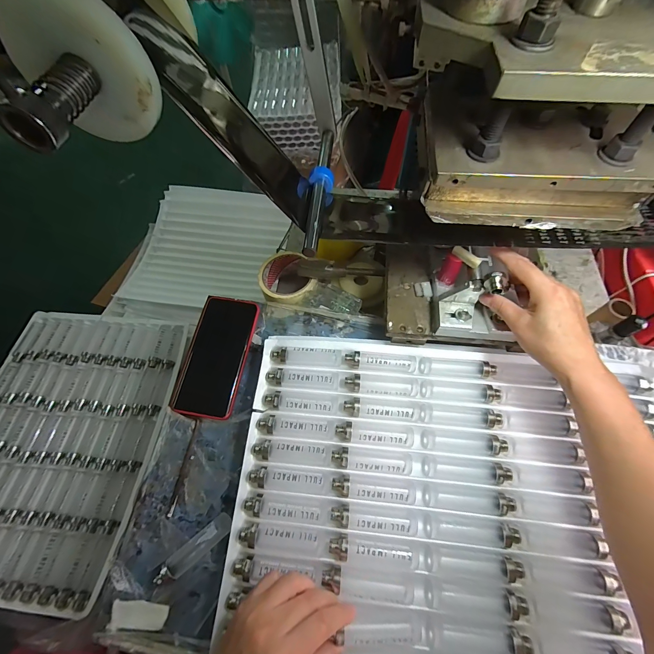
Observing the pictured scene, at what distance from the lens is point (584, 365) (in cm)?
25.8

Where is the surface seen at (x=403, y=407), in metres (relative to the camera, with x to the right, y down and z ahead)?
(0.086, 0.090, 0.341)

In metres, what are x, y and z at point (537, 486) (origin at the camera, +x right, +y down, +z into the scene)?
(0.214, 0.162, 0.311)

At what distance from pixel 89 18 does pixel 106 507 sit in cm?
58.3

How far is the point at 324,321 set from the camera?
43.2 cm

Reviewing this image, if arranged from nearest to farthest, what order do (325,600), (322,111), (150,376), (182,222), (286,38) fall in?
1. (325,600)
2. (322,111)
3. (150,376)
4. (182,222)
5. (286,38)

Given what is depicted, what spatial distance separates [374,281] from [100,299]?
82.1cm

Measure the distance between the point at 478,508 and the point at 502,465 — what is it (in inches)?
2.03

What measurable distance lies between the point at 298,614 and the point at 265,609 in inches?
1.07

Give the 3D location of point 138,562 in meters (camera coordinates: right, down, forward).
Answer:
(-0.202, 0.252, 0.328)

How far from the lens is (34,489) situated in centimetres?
49.2

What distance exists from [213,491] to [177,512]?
0.043 metres

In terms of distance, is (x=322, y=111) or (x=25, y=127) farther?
(x=322, y=111)

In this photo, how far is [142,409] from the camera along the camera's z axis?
550 mm

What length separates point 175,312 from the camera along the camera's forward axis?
0.829m

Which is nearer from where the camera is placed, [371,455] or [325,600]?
[325,600]

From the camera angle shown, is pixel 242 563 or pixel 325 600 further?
pixel 242 563

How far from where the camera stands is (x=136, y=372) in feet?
1.904

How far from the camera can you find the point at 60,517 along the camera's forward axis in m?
0.472

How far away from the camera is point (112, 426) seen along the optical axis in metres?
0.537

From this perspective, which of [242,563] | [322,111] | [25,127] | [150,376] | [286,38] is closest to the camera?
[25,127]

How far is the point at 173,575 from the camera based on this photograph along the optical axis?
313 mm

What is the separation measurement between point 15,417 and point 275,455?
0.545 metres
